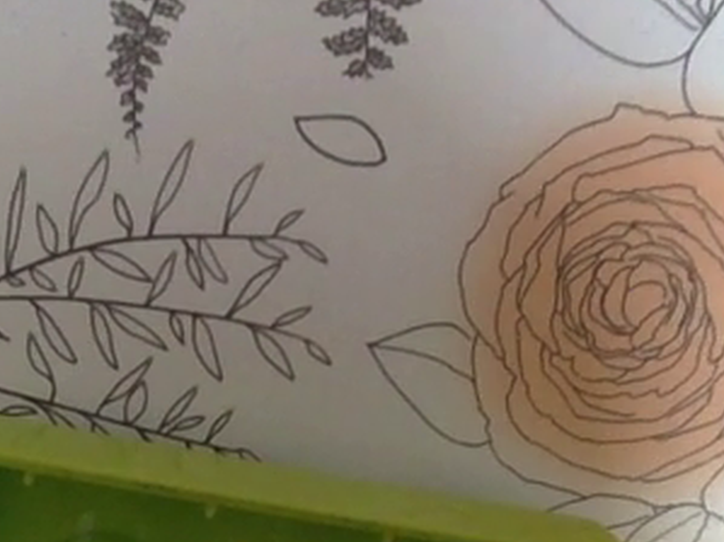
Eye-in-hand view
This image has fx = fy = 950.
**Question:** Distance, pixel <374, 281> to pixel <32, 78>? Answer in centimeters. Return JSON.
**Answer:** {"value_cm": 3.9}

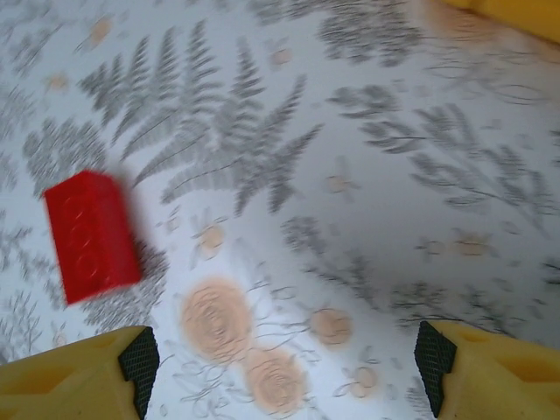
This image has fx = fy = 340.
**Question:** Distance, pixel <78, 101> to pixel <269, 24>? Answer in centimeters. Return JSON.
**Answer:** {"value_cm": 12.9}

